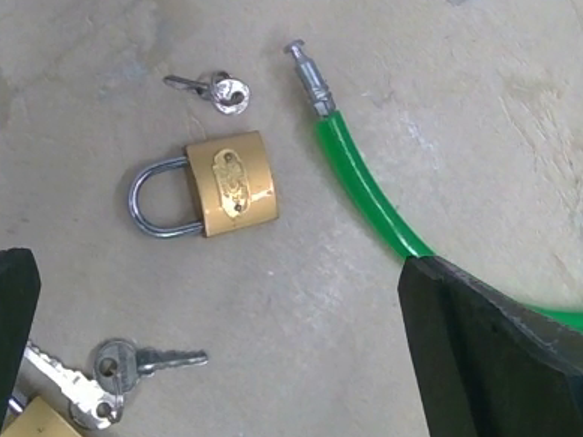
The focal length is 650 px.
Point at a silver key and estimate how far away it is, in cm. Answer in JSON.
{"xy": [128, 362], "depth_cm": 24.4}
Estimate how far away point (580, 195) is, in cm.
32.2
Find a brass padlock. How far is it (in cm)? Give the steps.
Position in the image: (230, 171)
Edge pixels: (129, 209), (272, 172)
Span in the image = √((272 - 129)² + (209 - 172)²) = 148 px
Physical span ≈ 5.8 cm
Distance from the camera = focal length · physical span / span in the image = 650 · 5.8 / 148 = 25.5 cm
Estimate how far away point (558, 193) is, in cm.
31.7
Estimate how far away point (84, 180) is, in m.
0.25
